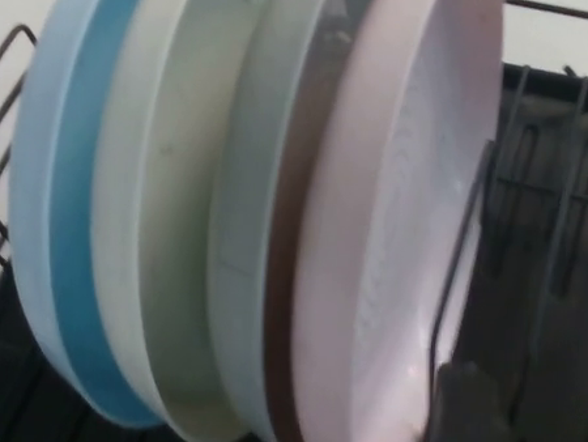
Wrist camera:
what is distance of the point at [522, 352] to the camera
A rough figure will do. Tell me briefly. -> 34 centimetres from the camera.
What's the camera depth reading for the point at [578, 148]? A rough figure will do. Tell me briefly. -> Somewhere near 39 centimetres.
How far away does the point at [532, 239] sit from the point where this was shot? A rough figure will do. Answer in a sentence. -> The point at [532, 239] sits about 37 centimetres away.
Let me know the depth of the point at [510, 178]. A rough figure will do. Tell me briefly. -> 39 centimetres.
